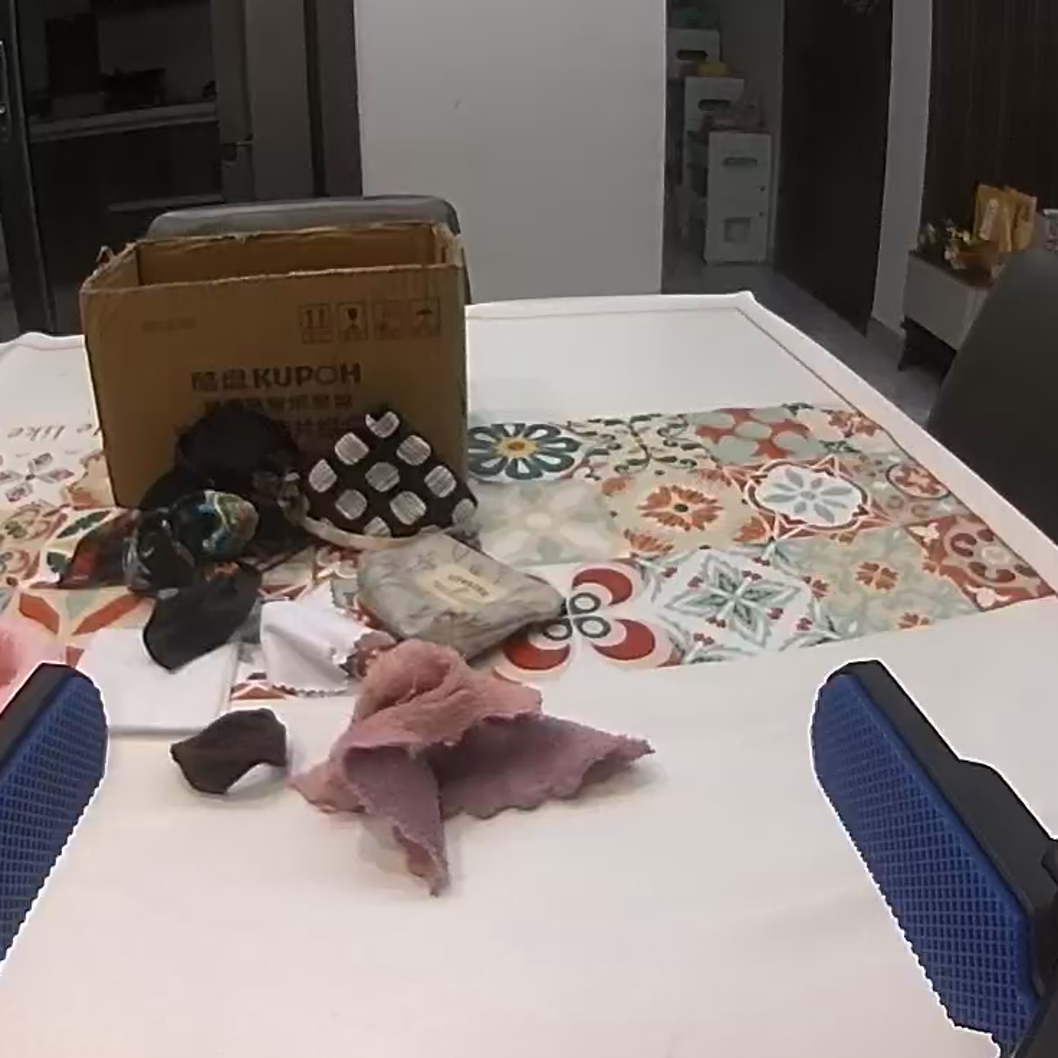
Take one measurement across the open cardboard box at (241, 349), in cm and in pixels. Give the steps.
True size ≈ 23.1 cm
Edges: (88, 365), (465, 326)
Size in pixels = sqrt((465 - 88)^2 + (365 - 326)^2) = 379 px
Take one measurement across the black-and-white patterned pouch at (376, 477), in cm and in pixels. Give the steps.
True size ≈ 8.9 cm
Edges: (301, 483), (453, 471)
Size in pixels = sqrt((453 - 301)^2 + (483 - 471)^2) = 152 px
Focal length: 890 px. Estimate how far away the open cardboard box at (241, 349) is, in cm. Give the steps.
Depth = focal length * true size / size in pixels = 890 * 23.1 / 379 = 54.2 cm
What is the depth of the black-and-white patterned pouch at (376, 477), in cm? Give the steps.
Depth = focal length * true size / size in pixels = 890 * 8.9 / 152 = 52.1 cm
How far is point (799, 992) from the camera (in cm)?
24.4
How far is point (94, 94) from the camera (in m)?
3.66
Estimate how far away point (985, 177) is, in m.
2.43
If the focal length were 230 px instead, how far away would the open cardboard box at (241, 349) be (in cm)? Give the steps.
Depth = focal length * true size / size in pixels = 230 * 23.1 / 379 = 14.0 cm
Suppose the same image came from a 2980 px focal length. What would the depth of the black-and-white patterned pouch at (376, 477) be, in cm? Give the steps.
Depth = focal length * true size / size in pixels = 2980 * 8.9 / 152 = 174.5 cm
